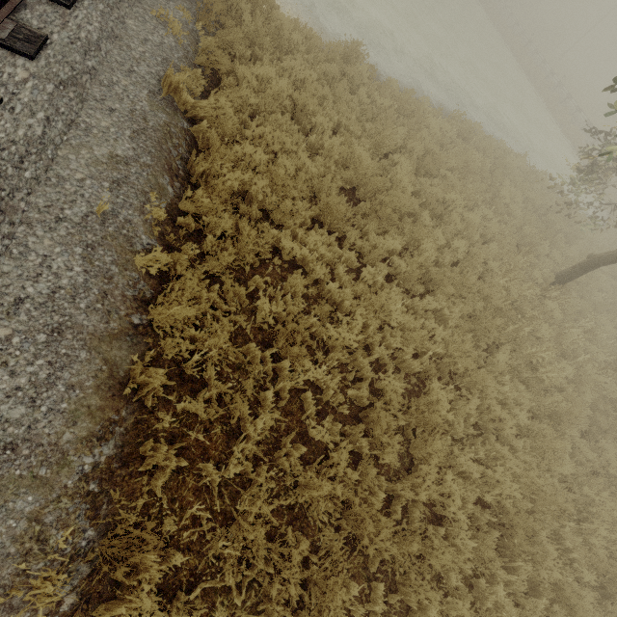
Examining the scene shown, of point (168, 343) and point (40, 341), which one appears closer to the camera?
point (40, 341)

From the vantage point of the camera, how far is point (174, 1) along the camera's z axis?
6.04 m

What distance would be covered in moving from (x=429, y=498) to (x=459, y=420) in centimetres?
136

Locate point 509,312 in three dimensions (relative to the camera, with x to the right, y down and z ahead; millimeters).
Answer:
(4655, 100, 7145)

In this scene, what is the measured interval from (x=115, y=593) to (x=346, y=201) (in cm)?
693

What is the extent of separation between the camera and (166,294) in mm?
3689

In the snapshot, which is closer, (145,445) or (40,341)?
(40,341)

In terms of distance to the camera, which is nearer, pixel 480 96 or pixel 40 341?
pixel 40 341

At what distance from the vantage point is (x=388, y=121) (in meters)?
8.41

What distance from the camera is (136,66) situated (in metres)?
4.81

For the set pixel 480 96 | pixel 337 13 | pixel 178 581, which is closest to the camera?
pixel 178 581

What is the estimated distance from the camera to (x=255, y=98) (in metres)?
6.27

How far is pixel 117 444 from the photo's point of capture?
305cm

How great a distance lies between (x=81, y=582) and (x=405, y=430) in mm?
4217

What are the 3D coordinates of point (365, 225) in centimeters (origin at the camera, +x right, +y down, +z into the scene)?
(123, -179, 662)

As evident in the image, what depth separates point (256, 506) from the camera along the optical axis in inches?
128

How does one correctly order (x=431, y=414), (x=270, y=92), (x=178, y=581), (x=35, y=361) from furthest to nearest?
(x=270, y=92)
(x=431, y=414)
(x=178, y=581)
(x=35, y=361)

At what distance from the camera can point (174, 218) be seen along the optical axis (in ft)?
14.7

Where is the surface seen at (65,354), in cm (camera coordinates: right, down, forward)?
(-226, 43, 287)

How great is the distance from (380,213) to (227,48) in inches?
191

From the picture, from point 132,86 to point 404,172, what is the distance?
217 inches
